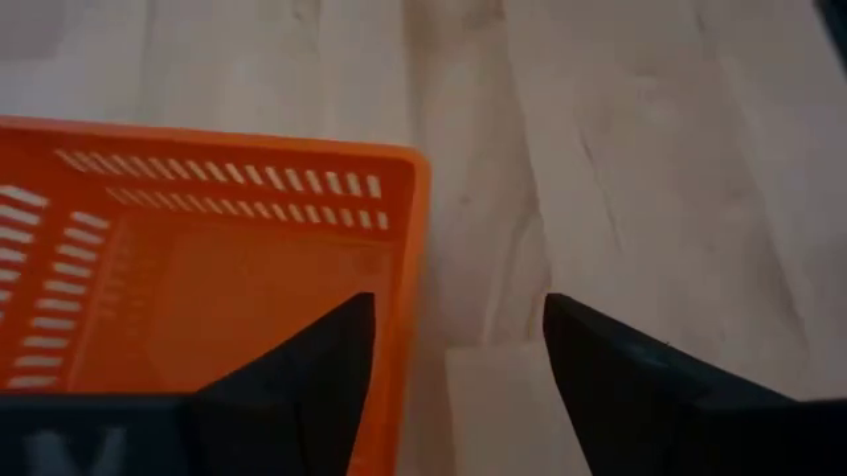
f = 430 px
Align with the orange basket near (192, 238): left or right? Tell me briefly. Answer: Going by the photo, left.
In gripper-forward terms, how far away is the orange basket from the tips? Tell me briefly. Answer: Approximately 0.078 m.
